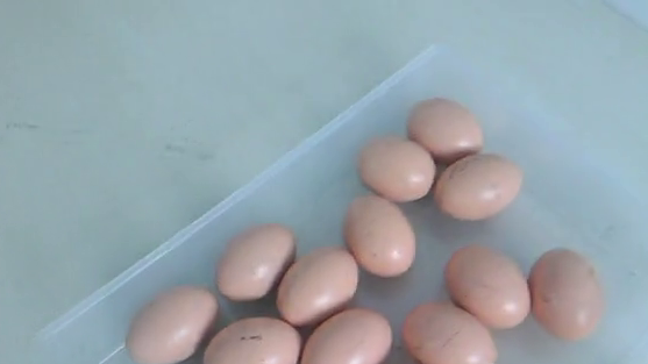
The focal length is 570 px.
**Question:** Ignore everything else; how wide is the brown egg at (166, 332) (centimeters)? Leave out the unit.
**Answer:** 3.9

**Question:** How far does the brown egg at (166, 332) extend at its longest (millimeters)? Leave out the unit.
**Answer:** 56

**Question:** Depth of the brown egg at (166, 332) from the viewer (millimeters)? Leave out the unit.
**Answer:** 335

